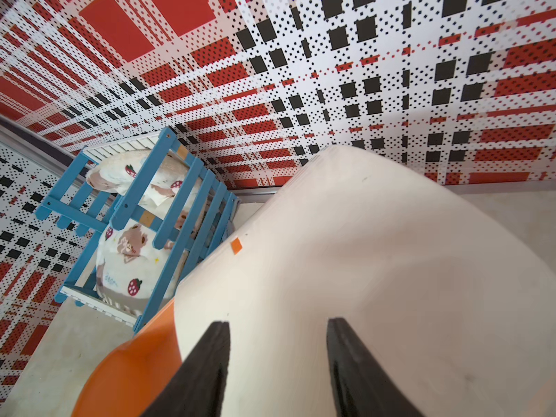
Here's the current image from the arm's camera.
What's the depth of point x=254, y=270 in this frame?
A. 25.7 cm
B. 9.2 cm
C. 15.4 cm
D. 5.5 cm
C. 15.4 cm
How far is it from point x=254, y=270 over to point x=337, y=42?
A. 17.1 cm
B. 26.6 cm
B. 26.6 cm
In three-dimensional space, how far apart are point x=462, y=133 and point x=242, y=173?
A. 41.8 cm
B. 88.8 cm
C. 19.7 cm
A. 41.8 cm
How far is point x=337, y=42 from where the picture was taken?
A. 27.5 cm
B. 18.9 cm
A. 27.5 cm
